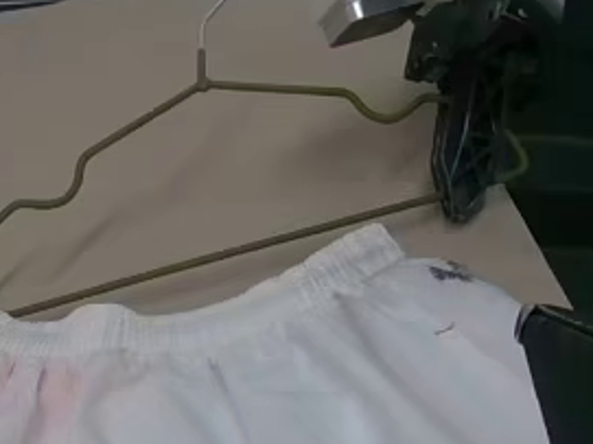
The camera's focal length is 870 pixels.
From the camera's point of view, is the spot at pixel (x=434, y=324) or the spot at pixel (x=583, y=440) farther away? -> The spot at pixel (x=434, y=324).
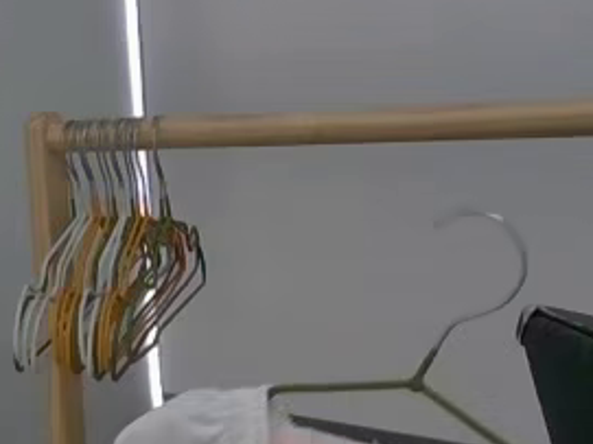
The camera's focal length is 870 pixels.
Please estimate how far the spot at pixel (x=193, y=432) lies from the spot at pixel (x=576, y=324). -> 322 mm.
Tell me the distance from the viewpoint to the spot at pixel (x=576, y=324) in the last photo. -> 102 mm.
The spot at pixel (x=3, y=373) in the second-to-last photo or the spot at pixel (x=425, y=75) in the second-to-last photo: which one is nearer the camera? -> The spot at pixel (x=3, y=373) in the second-to-last photo.
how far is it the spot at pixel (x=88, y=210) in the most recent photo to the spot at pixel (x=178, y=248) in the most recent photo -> 108 mm.
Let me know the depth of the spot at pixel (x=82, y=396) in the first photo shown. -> 322 mm.
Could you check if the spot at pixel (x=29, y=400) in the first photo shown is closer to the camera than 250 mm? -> No.
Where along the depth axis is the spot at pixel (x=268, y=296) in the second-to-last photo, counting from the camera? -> 365 mm.
